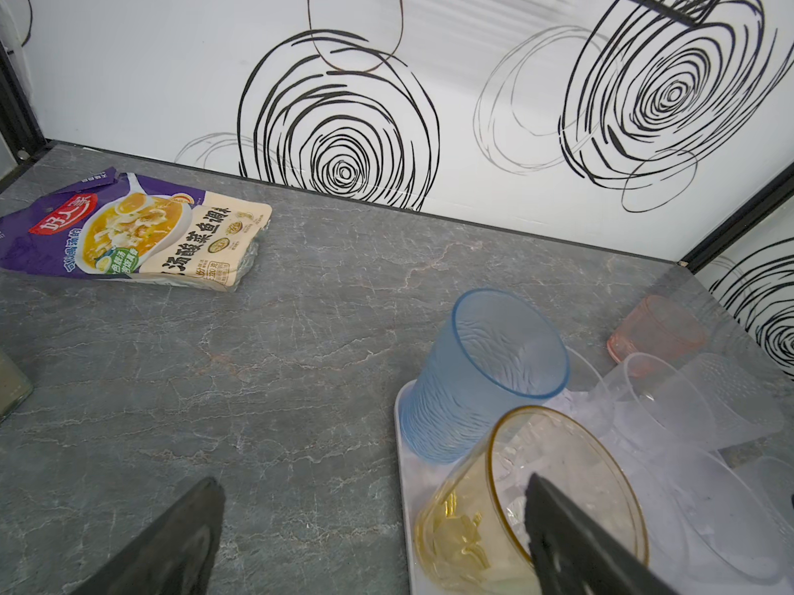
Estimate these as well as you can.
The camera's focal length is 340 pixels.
- For alignment with the soup pouch, would you move the gripper left or right?
- Left.
- For alignment with the tall frosted blue tumbler, would you move the gripper left or right?
- Right.
- How far forward must the end effector still travel before its fingertips draw level with the soup pouch? (Unit: inches)
- About 11.4 inches, forward only.
- From the fingertips, how far forward (along the gripper axis) is the tall frosted blue tumbler? (Unit: inches)
- 4.2 inches in the pointing direction.
